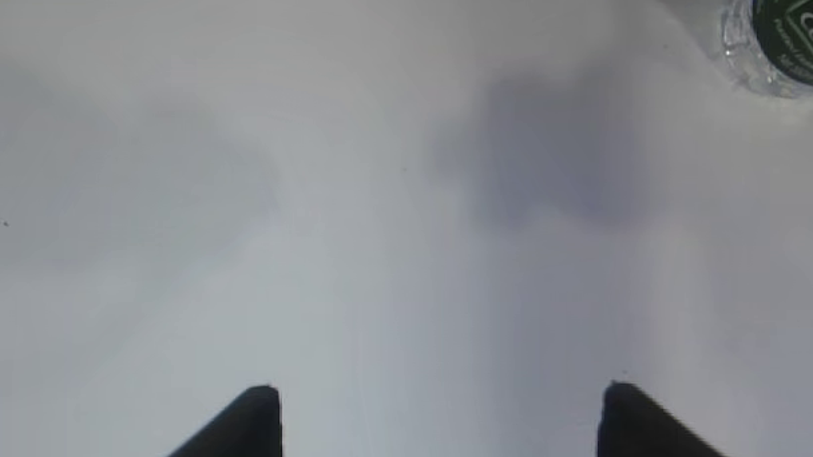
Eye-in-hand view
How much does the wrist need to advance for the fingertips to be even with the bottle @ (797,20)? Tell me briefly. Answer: 157 millimeters in the pointing direction.
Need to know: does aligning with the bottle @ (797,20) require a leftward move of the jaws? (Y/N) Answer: N
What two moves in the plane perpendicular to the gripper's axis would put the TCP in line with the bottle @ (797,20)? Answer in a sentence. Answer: Move 132 millimeters to the right and 67 millimeters up.
